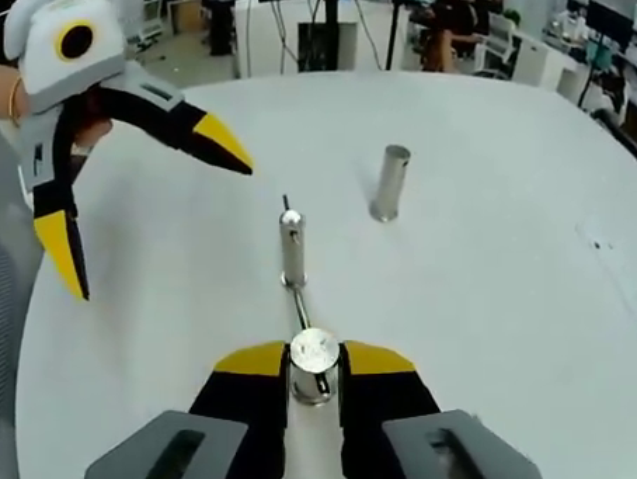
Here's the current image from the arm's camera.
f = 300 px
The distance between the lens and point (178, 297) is 8 inches.
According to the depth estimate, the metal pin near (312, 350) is 5 inches from the camera.
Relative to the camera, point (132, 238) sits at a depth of 9 inches.
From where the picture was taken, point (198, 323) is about 7 inches away.
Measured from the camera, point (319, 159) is 12 inches away.
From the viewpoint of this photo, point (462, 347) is 7 inches away.
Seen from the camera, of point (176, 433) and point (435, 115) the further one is point (435, 115).
